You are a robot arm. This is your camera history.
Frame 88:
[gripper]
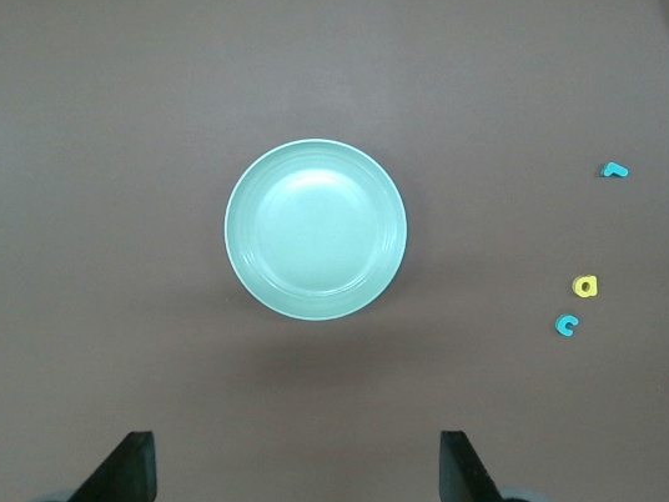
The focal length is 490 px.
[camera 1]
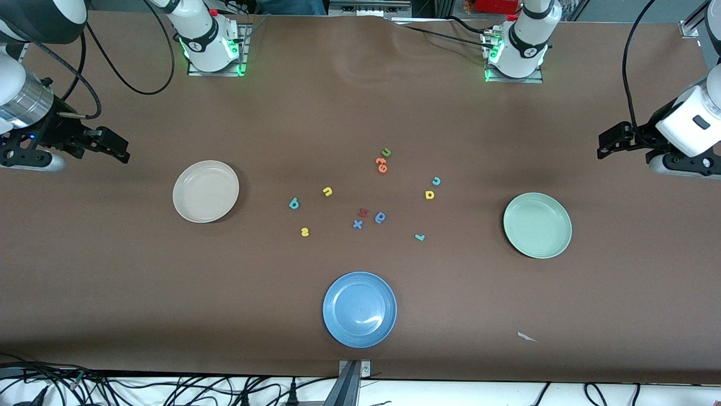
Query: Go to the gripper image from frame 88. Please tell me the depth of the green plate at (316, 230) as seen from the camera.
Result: 54.5 cm
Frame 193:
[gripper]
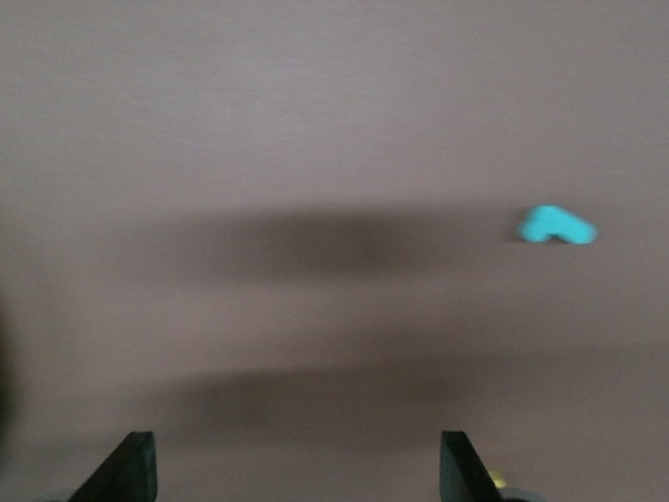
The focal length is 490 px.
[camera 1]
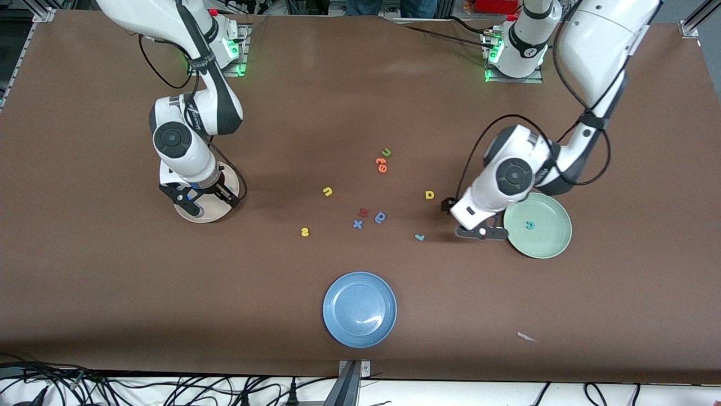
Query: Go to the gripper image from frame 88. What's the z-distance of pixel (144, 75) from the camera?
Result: 52.3 cm
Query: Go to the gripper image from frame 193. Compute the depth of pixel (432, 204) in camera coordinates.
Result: 20.5 cm
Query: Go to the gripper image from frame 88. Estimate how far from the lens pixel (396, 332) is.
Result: 57.0 cm
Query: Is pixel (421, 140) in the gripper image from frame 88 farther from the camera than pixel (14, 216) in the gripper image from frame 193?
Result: yes
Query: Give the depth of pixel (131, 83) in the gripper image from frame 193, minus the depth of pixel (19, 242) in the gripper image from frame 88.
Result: -35.5 cm
